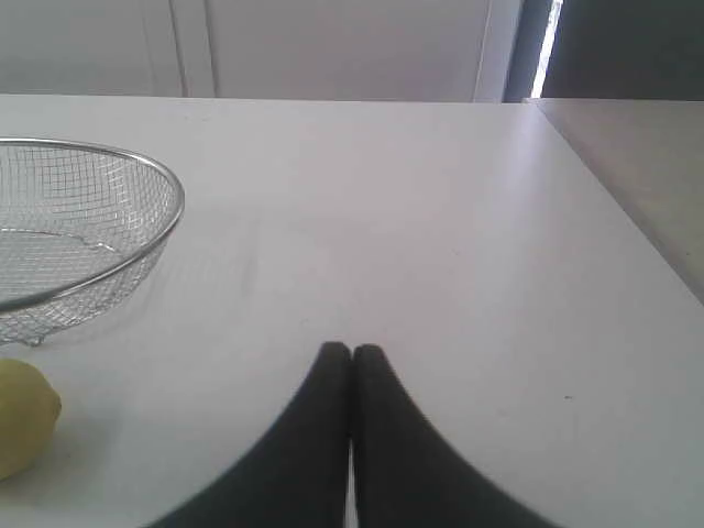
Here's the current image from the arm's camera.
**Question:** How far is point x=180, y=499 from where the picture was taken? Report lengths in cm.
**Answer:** 26.0cm.

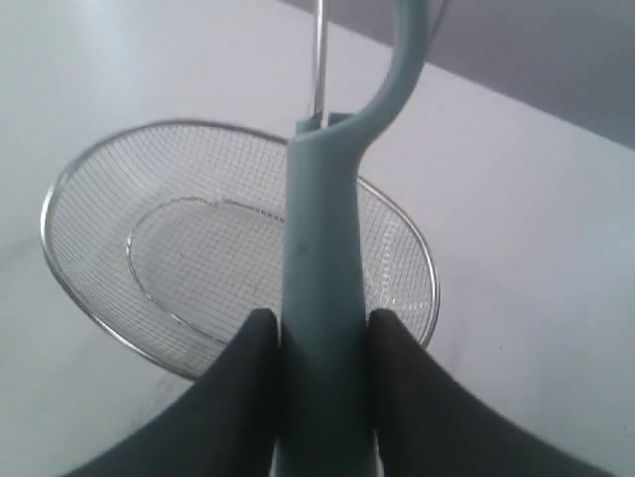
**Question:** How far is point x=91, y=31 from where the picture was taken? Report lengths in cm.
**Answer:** 58.1cm.

